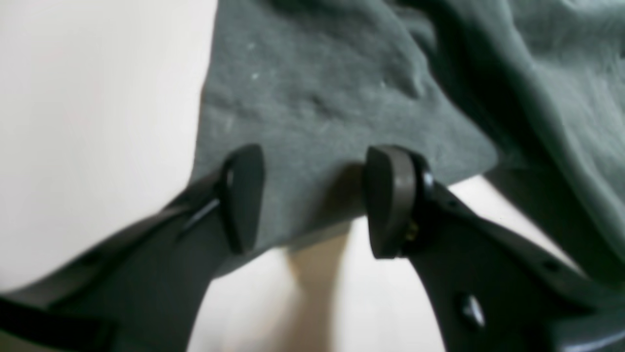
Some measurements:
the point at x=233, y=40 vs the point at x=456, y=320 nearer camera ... The point at x=456, y=320.
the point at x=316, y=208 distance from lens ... 4.6 in.
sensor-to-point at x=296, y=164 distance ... 4.7 in.
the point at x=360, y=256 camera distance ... 5.2 in.
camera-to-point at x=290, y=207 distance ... 4.6 in.
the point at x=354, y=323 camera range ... 5.0 in.
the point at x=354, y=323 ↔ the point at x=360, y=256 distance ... 1.2 in.
